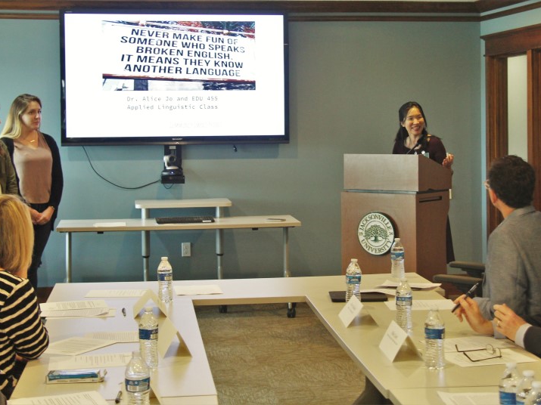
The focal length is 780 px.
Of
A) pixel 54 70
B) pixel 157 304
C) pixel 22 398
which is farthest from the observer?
pixel 54 70

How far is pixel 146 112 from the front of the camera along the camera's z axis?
6338 millimetres

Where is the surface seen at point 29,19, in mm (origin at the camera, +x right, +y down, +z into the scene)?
(-1941, -1476, 6290)

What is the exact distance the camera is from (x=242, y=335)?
5.45 metres

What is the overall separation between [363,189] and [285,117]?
2.11 metres

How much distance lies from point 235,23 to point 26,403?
4.84m

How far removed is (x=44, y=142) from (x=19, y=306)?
3396 millimetres

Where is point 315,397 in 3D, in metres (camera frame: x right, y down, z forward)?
(0.24, 1.04, 4.14)

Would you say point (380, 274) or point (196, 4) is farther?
point (196, 4)

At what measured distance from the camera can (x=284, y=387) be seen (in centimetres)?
432

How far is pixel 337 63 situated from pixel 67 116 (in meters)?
2.30

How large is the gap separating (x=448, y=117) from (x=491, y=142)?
1.43 ft

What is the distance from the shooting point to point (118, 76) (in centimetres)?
628

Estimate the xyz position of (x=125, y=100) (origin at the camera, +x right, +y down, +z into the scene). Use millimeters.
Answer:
(-1174, -823, 6306)

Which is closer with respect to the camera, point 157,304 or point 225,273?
point 157,304

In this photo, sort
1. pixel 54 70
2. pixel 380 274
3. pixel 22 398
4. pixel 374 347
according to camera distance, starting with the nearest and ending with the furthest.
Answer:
pixel 22 398, pixel 374 347, pixel 380 274, pixel 54 70

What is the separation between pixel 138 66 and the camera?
6.31 meters

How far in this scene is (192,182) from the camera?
21.5 ft

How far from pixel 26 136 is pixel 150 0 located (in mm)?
1601

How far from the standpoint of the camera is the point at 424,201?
14.2 feet

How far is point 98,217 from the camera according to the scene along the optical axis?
21.2ft

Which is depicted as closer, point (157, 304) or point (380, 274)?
point (157, 304)

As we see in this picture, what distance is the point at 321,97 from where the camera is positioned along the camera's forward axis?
666 centimetres
